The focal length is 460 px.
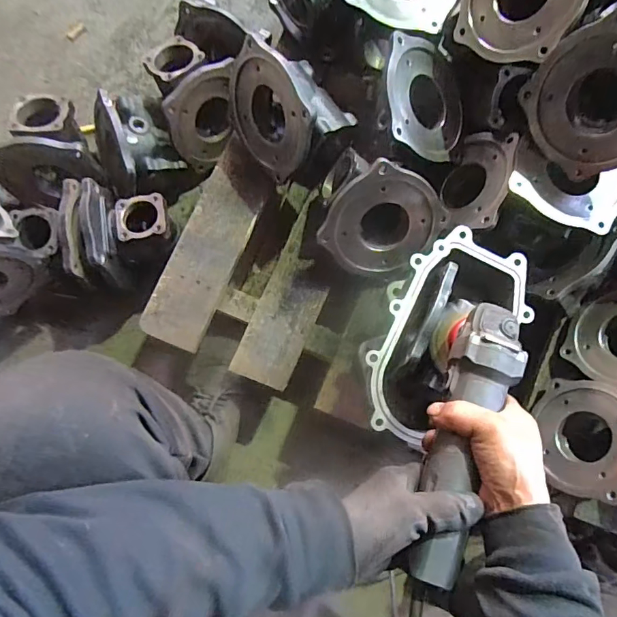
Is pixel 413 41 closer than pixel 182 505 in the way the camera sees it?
No

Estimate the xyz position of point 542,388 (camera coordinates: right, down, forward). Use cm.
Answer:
(36.2, 12.5, 65.7)

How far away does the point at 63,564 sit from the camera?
0.841ft

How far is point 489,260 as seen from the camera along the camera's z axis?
0.583m

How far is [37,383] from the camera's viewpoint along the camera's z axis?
32.2 cm

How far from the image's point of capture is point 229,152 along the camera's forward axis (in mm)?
734

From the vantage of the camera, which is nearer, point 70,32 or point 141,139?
point 141,139

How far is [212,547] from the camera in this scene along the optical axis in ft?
0.985

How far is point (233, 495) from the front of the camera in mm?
334

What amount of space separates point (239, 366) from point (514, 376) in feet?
1.310

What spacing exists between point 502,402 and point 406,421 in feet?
0.465

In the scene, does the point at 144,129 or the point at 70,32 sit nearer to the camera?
the point at 144,129

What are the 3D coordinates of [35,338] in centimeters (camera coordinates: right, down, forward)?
(-46.2, 5.9, 83.7)

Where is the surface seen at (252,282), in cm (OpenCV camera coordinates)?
(-9.1, -4.0, 80.9)

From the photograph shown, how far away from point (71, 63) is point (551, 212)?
85.9 centimetres

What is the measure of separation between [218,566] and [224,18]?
77.3cm

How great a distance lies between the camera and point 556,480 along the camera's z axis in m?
0.585

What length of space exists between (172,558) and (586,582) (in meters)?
0.297

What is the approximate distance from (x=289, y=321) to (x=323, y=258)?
0.544ft

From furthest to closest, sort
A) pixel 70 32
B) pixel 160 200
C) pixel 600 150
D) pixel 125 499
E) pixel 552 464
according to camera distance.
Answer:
pixel 70 32 > pixel 160 200 > pixel 552 464 > pixel 600 150 > pixel 125 499

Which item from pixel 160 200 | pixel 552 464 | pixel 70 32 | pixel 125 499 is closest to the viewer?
pixel 125 499

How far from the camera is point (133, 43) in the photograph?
0.906m

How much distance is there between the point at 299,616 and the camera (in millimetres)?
714
